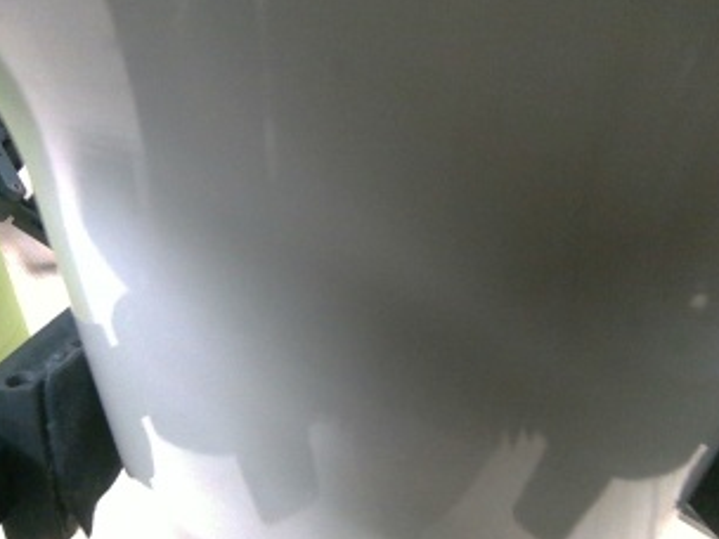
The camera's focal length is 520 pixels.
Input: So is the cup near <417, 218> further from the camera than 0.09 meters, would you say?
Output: no
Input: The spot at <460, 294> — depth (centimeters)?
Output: Approximately 4.8 centimeters.
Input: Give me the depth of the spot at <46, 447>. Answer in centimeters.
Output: 6.3 centimeters, roughly.
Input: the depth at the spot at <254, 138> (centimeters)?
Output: Approximately 4.3 centimeters.
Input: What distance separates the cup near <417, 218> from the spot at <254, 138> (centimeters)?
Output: 1.6 centimeters or so.
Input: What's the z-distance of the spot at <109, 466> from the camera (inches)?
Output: Estimated at 2.9 inches.
